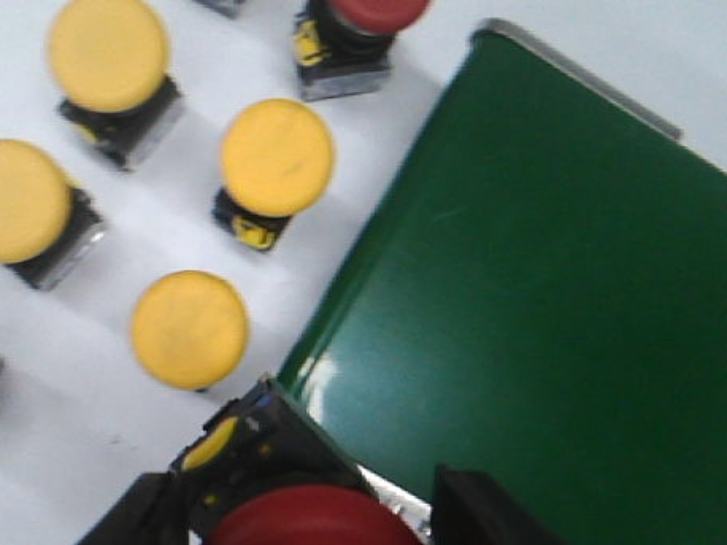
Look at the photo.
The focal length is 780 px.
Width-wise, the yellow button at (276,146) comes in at 3.6 centimeters.
